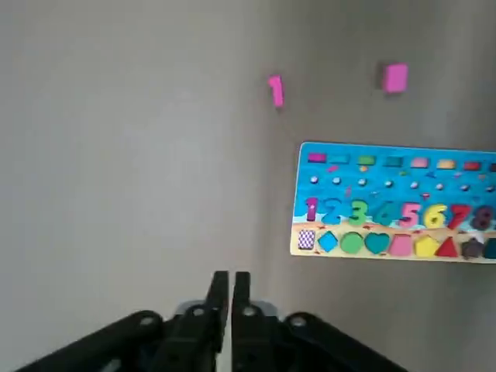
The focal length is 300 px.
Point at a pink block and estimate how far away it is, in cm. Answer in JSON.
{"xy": [397, 73], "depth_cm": 37.8}
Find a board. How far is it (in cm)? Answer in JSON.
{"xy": [370, 201], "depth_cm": 44.2}
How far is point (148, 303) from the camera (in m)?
0.51
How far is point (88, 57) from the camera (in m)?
0.38
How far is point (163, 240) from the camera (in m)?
0.47
